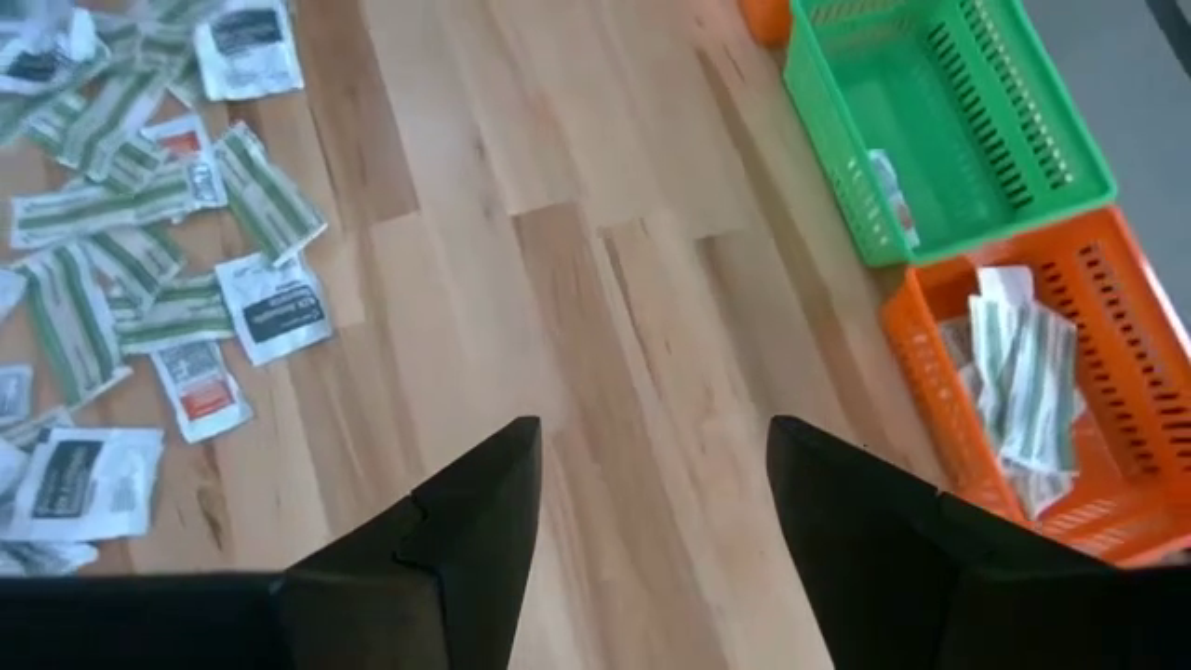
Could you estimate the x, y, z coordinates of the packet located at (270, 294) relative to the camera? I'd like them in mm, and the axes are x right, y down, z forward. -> (-174, -21, 310)
